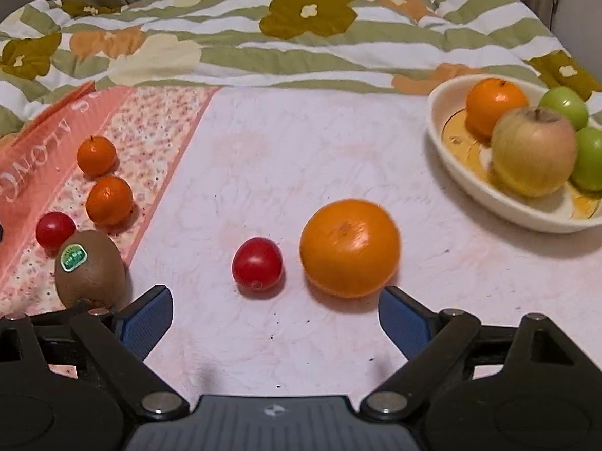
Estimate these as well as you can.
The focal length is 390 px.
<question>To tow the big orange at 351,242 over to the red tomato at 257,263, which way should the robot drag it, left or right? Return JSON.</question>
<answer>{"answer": "left"}</answer>
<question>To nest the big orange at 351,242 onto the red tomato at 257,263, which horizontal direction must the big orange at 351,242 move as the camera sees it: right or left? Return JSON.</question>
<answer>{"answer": "left"}</answer>
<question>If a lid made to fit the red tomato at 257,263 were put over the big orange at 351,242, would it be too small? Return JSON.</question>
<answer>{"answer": "yes"}</answer>
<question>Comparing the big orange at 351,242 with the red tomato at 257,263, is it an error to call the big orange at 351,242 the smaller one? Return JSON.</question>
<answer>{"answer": "yes"}</answer>
